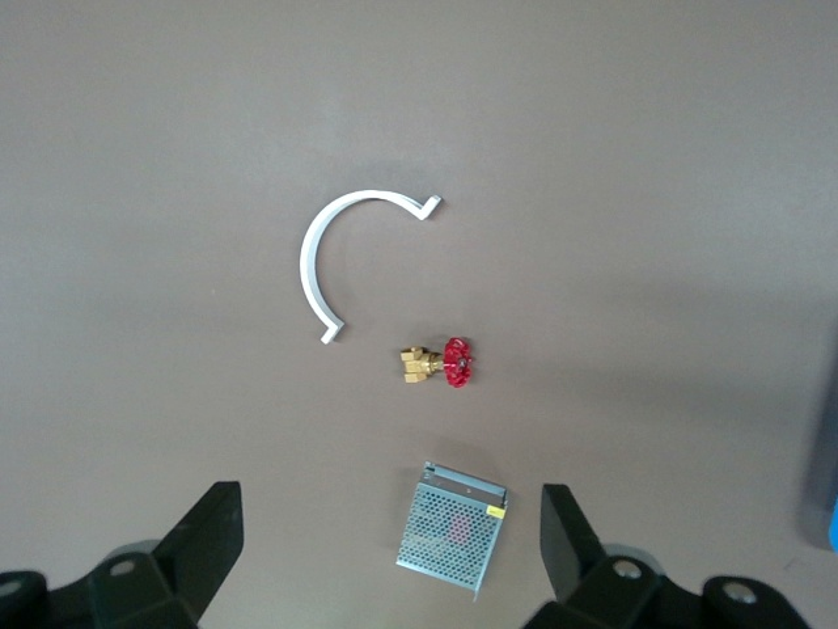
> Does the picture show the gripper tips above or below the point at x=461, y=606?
The gripper tips appear above the point at x=461, y=606 in the picture.
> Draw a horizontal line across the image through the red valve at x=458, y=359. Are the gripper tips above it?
No.
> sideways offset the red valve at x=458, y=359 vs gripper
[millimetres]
Should be 46 millimetres right.
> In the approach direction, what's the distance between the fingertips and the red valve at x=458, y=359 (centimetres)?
36.1 centimetres in the pointing direction.
